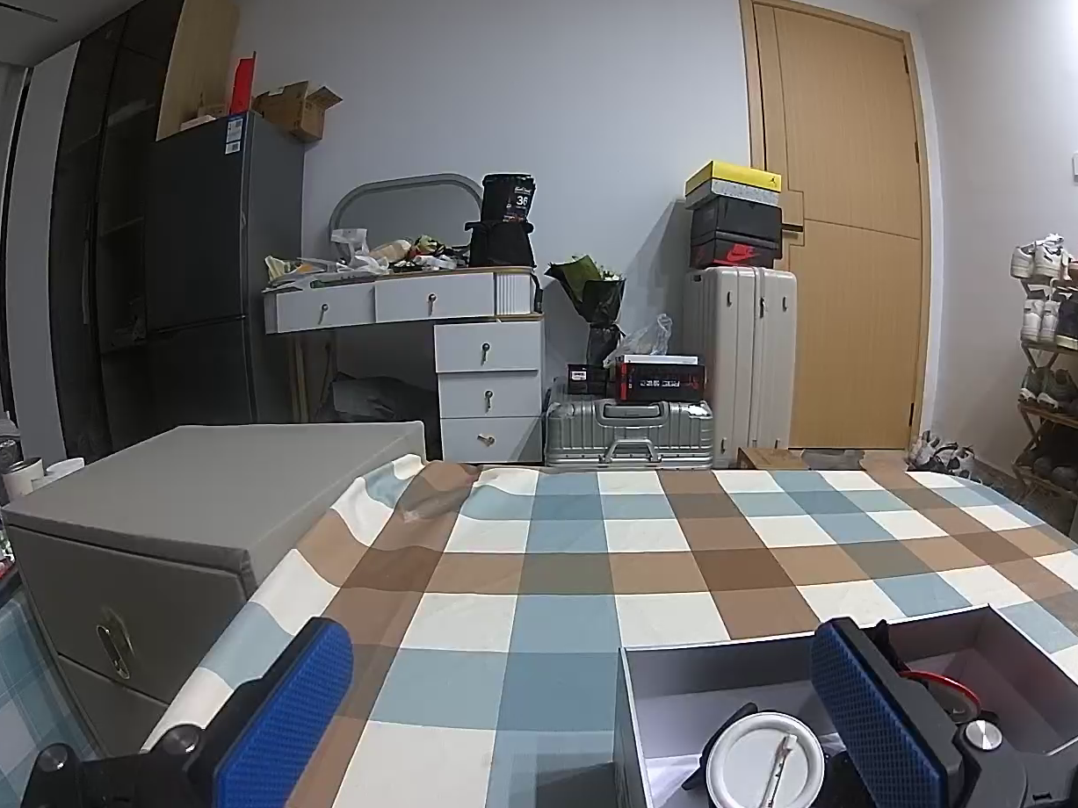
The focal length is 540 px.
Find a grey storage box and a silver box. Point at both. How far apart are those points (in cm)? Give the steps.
Grey storage box: pixel (141, 551), depth ≈ 30.4 cm
Silver box: pixel (586, 431), depth ≈ 149.6 cm
Difference across the image ≈ 38.5 cm
Depth difference = 149.6 - 30.4 = 119.2 cm
Straight-line distance = sqrt(difference across the image^2 + depth difference^2) = sqrt(38.5^2 + 119.2^2) = 125.3 cm
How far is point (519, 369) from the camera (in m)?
1.684
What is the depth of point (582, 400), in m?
1.510
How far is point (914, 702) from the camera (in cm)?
6.9
